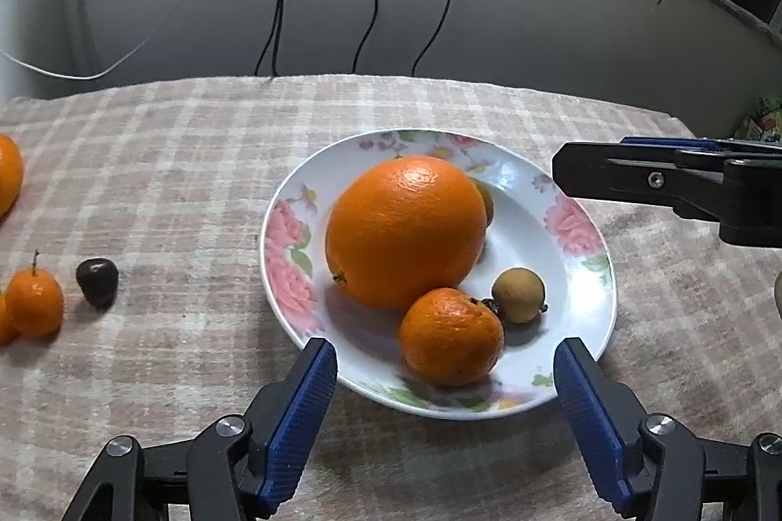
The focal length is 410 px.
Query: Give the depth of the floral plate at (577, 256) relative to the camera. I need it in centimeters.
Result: Approx. 21.9 centimeters
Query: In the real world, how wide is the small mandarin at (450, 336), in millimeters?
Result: Approx. 39 millimeters
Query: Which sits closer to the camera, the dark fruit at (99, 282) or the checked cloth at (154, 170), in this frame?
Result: The dark fruit
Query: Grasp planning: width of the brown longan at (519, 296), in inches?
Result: Approx. 0.9 inches
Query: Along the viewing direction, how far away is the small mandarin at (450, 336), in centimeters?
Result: Approx. 14.2 centimeters
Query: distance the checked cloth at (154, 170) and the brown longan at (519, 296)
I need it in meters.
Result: Approx. 0.244 meters
